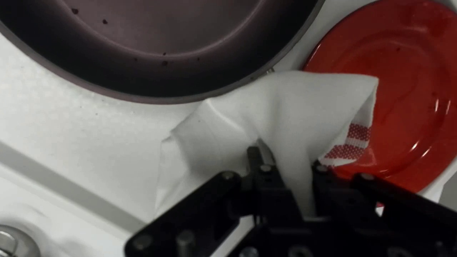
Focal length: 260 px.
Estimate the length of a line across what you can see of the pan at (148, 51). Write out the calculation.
Real span ≈ 22.1 cm
Opposite edges: (24, 51), (287, 51)
Span in pixels = 287 − 24 = 263 px
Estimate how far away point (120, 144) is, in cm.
28.9
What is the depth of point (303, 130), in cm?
14.4
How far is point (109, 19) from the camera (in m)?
0.258
